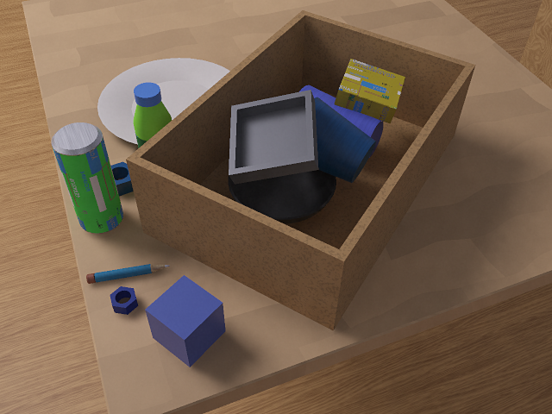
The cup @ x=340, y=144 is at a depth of 674 mm.
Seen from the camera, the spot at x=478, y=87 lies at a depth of 923 mm.
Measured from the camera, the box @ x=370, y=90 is 753 mm away.
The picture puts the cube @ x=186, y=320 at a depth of 562 mm.
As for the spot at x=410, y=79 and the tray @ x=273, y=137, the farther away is the spot at x=410, y=79.
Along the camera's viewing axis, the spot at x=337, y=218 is 723 mm out.
